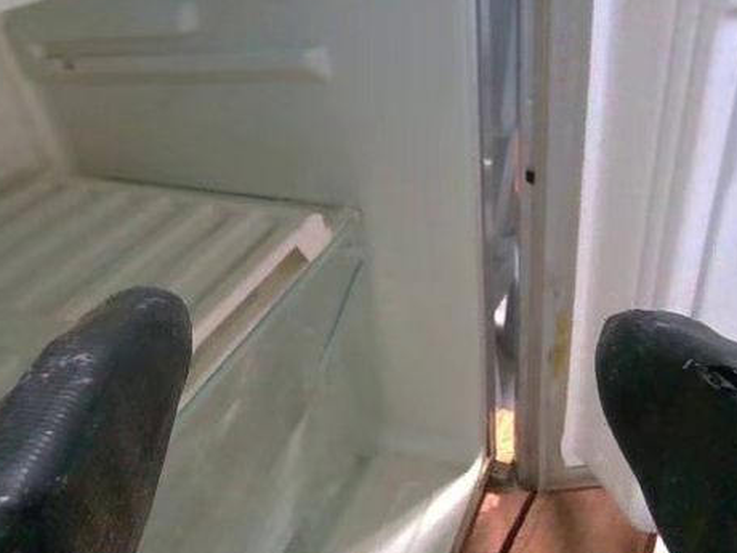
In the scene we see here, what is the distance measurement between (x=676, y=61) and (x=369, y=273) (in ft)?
0.757

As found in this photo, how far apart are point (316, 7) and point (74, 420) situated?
320 mm

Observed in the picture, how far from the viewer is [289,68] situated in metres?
0.369

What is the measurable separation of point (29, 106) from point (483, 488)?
44.4cm

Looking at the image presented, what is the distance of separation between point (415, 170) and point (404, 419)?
215 millimetres

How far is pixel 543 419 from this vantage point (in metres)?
0.459

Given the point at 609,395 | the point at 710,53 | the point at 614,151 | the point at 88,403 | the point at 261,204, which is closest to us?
the point at 88,403

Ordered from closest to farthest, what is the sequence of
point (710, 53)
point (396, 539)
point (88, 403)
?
point (88, 403) < point (710, 53) < point (396, 539)

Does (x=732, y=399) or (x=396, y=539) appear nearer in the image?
(x=732, y=399)

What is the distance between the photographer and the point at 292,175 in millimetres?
409

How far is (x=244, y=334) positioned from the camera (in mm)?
325

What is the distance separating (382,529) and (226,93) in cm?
31.7

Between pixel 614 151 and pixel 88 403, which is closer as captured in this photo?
pixel 88 403

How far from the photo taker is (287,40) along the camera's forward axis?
1.178ft

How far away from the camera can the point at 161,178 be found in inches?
17.81

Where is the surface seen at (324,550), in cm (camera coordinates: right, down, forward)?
(-3.1, 19.4, 44.9)

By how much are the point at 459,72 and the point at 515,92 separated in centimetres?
3.1

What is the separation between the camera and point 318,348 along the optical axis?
403 mm

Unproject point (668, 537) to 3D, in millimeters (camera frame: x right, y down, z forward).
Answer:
(39, 34, 83)

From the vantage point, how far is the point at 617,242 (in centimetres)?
33.5

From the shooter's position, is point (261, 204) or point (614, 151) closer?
point (614, 151)

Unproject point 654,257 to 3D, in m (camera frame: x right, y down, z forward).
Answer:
(0.134, -0.009, 0.305)

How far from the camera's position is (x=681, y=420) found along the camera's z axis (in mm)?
79
